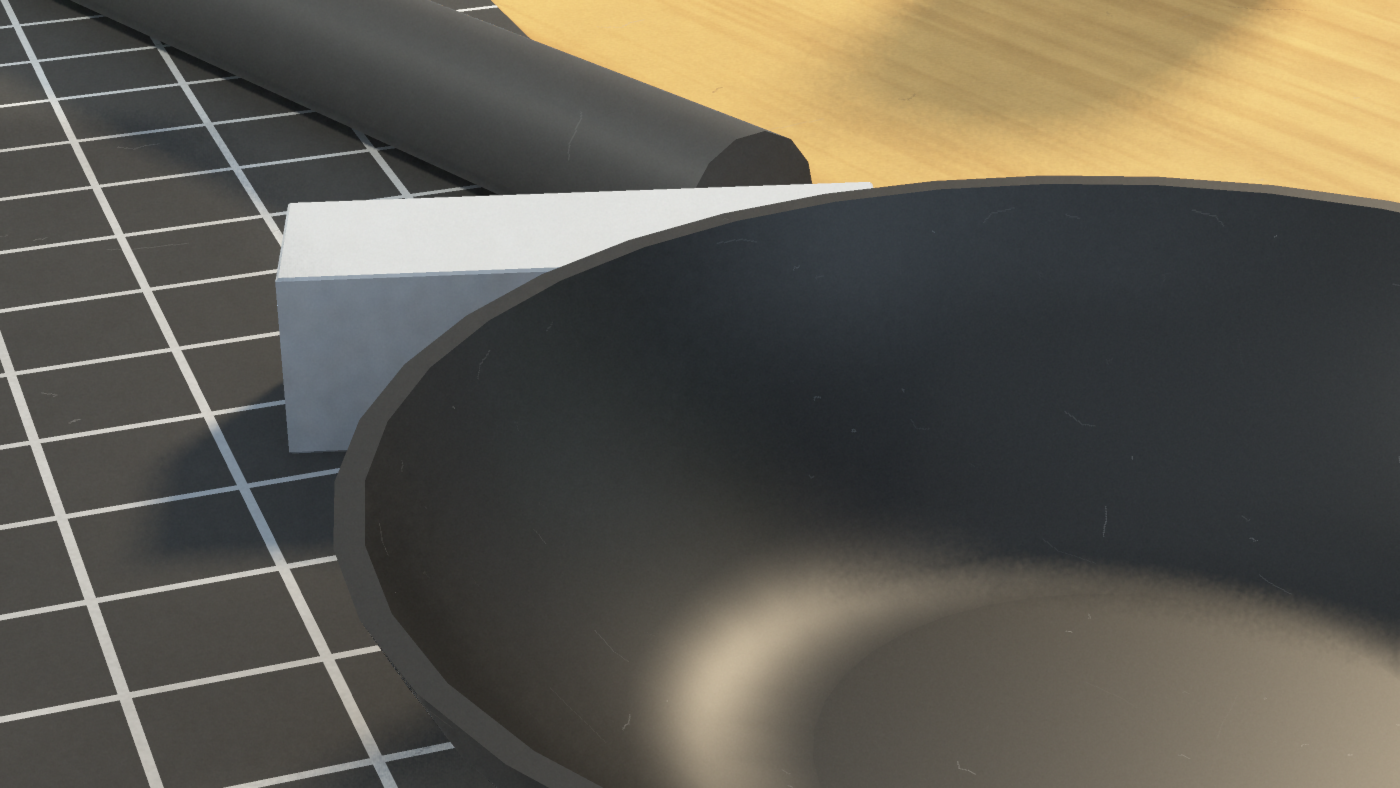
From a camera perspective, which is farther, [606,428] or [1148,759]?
[606,428]

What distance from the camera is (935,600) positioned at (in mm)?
324

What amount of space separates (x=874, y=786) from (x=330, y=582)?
81 millimetres

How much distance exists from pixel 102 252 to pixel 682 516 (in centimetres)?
14.7

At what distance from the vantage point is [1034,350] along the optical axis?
13.71 inches

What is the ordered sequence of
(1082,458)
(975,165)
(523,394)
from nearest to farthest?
1. (523,394)
2. (1082,458)
3. (975,165)

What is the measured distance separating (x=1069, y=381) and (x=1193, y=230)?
25 millimetres

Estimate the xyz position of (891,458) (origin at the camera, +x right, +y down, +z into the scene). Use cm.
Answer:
(2.3, 0.8, 33.9)

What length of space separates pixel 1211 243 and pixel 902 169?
123mm

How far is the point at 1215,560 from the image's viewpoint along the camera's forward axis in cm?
33.2

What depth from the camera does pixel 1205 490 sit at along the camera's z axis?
0.338m

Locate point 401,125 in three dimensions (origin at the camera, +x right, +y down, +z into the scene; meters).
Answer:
(-0.048, -0.043, 0.453)

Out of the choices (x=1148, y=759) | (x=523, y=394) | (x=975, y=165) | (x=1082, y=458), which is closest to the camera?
(x=1148, y=759)

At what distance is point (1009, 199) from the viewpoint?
1.152 feet

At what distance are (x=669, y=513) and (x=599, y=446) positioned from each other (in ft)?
0.036

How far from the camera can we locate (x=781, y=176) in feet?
1.348

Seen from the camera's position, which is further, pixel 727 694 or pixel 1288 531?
pixel 1288 531

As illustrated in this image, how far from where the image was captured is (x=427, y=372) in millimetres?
303

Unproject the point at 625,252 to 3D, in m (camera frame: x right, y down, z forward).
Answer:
(-0.009, -0.017, 0.333)

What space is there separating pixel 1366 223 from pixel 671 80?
0.626 ft

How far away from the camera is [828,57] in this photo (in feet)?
1.707

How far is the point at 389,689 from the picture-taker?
0.316m
